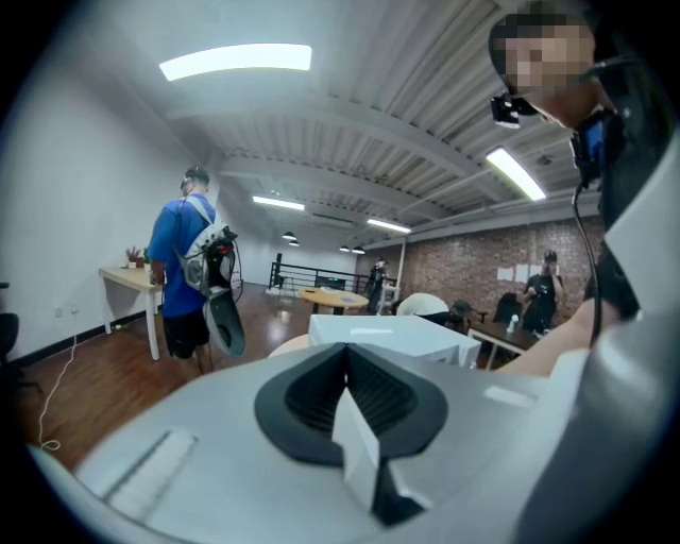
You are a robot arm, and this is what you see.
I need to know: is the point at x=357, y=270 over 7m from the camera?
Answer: no
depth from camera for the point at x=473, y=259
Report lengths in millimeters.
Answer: Estimated at 2759mm.
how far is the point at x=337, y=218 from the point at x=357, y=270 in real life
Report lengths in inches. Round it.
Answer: About 70in, straight-line.
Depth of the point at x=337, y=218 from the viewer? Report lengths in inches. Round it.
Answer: About 175in.
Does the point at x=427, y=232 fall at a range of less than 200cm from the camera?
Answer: no
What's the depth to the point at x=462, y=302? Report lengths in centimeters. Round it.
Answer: Estimated at 281cm.
